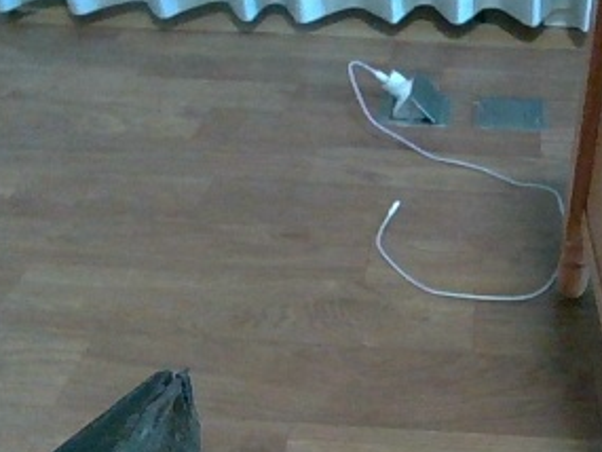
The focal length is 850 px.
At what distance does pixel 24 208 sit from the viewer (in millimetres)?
1225

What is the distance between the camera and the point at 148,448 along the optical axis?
0.090 m

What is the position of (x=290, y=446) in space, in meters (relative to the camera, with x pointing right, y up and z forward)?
(-0.008, -0.212, 0.819)

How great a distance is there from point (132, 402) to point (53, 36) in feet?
5.915

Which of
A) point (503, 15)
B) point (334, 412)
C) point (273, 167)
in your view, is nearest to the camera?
point (334, 412)

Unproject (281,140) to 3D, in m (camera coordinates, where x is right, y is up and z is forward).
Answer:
(-0.026, 0.136, 1.370)

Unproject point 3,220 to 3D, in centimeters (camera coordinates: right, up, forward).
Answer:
(-38.9, 0.6, 120.1)

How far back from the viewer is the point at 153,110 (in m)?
1.477

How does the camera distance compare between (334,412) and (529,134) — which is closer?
(334,412)

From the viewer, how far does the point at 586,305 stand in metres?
0.959

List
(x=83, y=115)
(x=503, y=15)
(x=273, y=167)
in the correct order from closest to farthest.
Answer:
(x=273, y=167), (x=83, y=115), (x=503, y=15)

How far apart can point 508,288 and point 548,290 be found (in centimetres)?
4.9

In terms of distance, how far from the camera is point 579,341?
2.970 feet

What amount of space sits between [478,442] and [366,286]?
0.921 feet

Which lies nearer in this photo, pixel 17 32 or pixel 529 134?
pixel 529 134

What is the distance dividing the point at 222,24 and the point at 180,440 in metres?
1.793

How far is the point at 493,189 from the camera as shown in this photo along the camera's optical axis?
120.7cm

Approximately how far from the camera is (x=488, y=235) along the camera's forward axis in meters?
1.103

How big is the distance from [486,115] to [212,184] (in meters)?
0.490

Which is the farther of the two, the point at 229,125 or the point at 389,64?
the point at 389,64

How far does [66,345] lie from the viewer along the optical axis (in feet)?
3.189

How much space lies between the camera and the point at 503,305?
0.973 m

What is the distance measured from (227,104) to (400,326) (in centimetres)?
66.8
